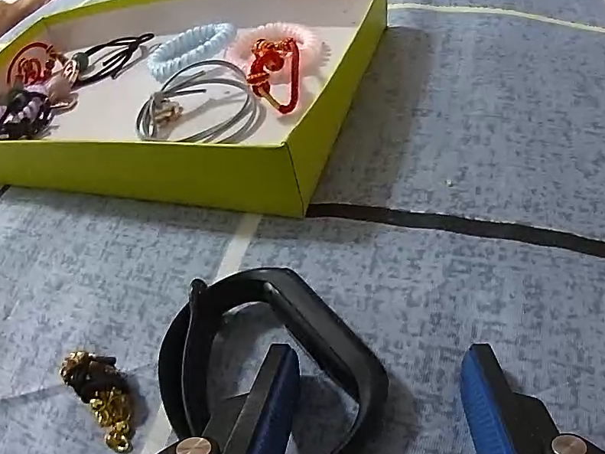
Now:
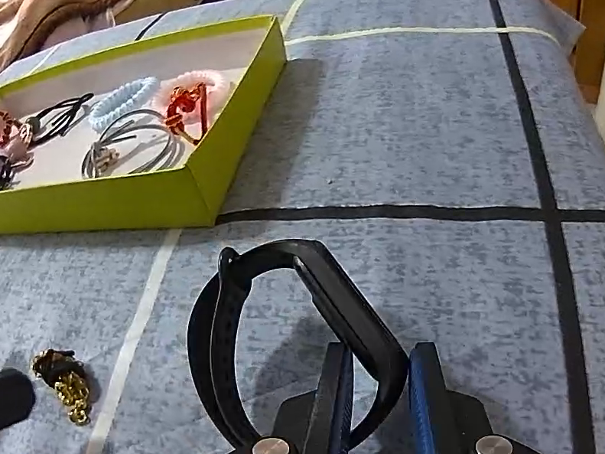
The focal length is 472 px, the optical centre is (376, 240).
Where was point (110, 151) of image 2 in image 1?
[173, 104]
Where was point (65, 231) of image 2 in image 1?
[110, 195]
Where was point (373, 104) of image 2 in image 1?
[493, 95]
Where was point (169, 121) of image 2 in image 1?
[252, 79]
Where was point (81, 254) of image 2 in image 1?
[129, 228]
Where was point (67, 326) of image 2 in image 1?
[106, 320]
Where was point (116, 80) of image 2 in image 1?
[182, 22]
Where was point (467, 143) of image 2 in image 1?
[602, 162]
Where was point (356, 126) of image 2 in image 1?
[475, 118]
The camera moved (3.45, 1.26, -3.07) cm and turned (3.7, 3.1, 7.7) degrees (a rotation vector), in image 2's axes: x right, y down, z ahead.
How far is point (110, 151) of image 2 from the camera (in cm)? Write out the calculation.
In image 1: (173, 104)
Lens distortion: too large to triangulate
Estimated depth ~ 23.2 cm
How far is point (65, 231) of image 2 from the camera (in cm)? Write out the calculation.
In image 1: (110, 195)
Lens distortion: too large to triangulate
Estimated depth ~ 20.0 cm
